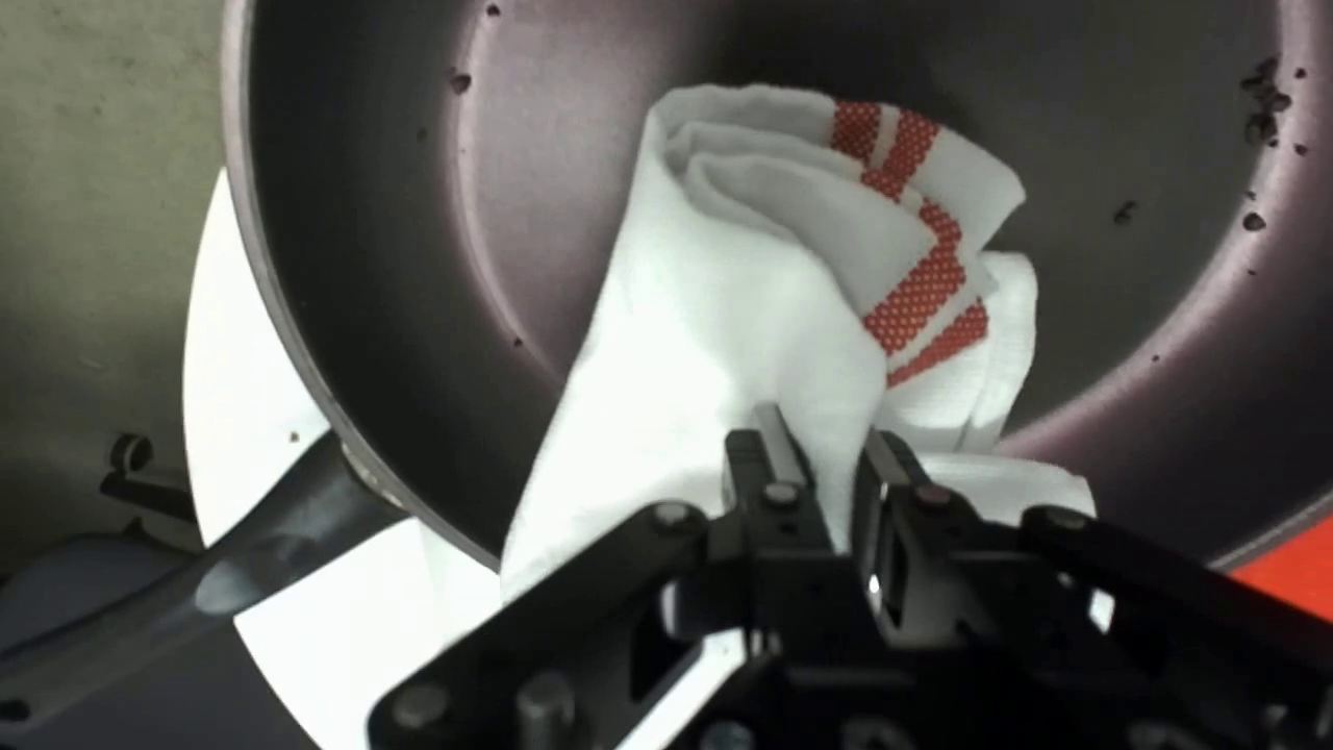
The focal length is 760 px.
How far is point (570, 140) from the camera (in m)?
0.228
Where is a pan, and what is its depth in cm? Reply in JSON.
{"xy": [432, 118], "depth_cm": 22.0}
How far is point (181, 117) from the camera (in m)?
1.051
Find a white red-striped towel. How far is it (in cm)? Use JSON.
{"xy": [807, 293], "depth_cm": 14.7}
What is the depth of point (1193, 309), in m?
0.244
